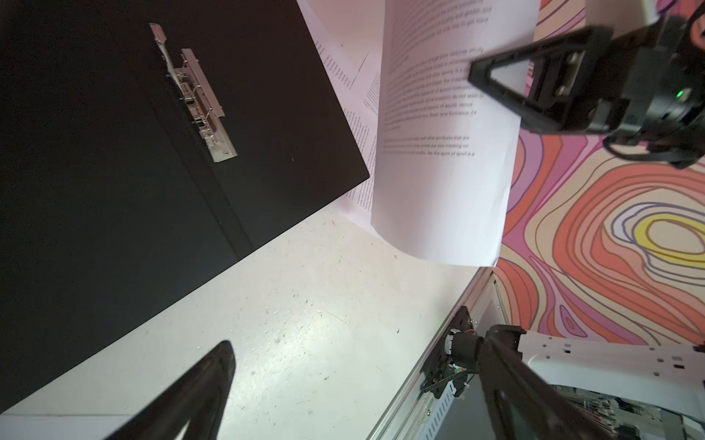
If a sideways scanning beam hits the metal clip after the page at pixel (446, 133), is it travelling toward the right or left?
left
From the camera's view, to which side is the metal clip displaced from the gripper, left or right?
left
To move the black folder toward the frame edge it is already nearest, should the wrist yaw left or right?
right
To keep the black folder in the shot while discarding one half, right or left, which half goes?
right
